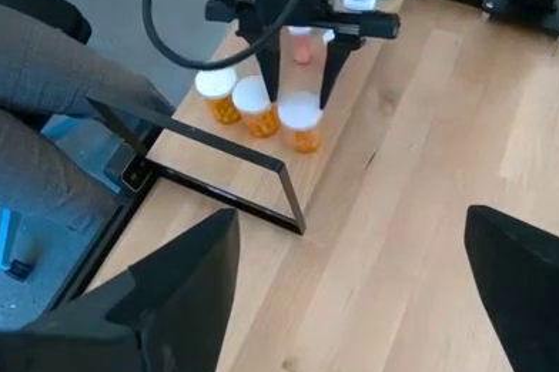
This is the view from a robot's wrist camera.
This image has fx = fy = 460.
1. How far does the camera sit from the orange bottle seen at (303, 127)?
Approx. 47 cm.
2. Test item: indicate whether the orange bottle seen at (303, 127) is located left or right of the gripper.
Left.
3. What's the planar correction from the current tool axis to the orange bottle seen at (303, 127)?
Left: 3 cm, down: 9 cm.
